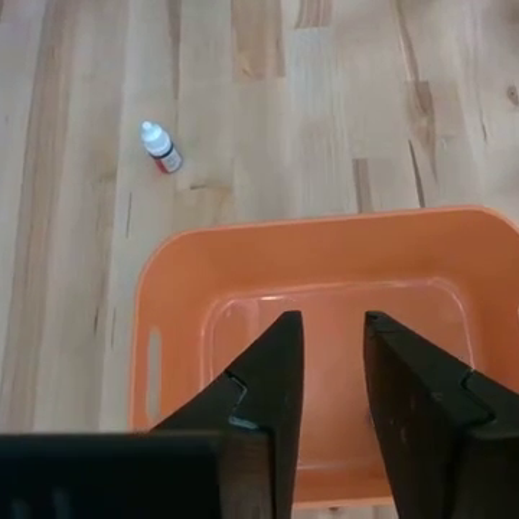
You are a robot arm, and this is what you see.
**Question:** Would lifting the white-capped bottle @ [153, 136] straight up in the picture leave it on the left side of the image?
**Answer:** Yes.

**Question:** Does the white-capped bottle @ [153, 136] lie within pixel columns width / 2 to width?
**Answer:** No.

